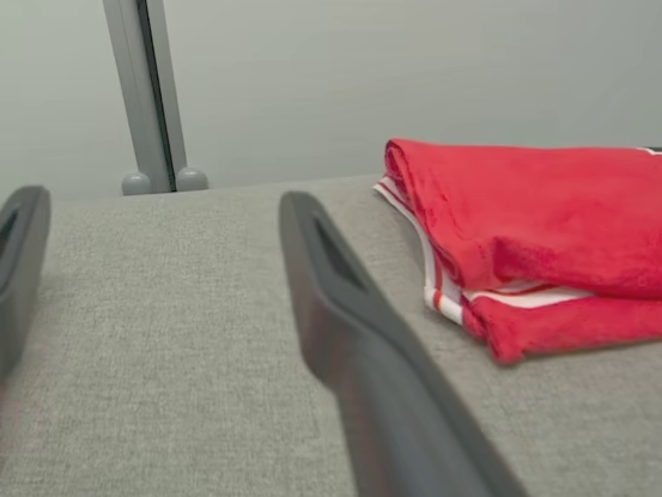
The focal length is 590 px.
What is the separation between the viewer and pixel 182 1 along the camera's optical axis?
0.602 m

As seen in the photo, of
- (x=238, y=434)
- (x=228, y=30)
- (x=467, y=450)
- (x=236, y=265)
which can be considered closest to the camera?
(x=467, y=450)

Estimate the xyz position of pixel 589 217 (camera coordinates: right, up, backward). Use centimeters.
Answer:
(12.3, 1.7, -33.1)

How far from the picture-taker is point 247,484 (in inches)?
8.90

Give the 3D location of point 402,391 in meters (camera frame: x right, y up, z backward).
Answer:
(0.008, -0.016, -0.076)

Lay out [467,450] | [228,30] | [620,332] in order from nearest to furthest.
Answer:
1. [467,450]
2. [620,332]
3. [228,30]

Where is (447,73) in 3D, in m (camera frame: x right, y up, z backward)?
(0.124, 0.195, -0.687)

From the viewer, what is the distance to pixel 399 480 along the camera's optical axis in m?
0.069

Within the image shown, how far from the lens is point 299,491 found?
0.742ft

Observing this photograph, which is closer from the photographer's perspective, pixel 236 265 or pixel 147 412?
pixel 147 412

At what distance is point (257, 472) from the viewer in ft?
0.756

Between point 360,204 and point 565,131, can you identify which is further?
point 565,131

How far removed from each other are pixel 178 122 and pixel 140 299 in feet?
1.379

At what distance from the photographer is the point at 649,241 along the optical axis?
0.317 m

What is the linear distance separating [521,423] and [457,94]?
0.509m

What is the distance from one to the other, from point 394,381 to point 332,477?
0.168m

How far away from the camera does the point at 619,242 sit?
12.46 inches

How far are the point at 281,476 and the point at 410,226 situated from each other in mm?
189

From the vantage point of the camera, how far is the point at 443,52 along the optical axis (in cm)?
67.2

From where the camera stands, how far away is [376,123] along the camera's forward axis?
0.712 metres

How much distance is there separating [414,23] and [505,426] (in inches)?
19.69

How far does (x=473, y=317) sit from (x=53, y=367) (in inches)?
7.60
